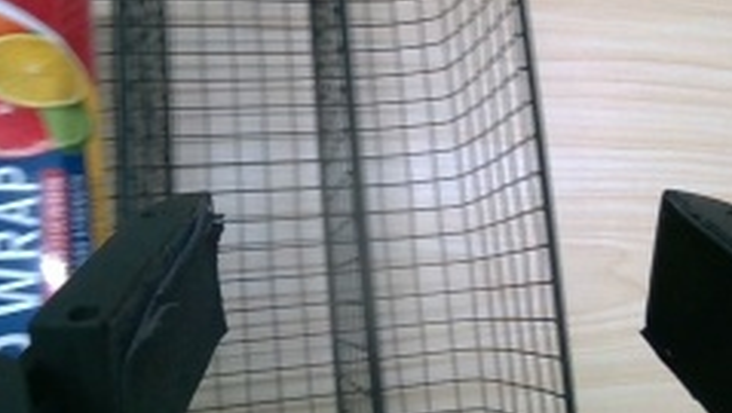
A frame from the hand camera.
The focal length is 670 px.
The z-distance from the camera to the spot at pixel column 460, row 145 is 34.9 centimetres.
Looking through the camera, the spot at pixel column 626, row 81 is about 37.7 centimetres away.
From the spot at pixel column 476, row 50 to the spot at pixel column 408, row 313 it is 14.6 centimetres.
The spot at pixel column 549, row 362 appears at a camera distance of 34.3 centimetres.
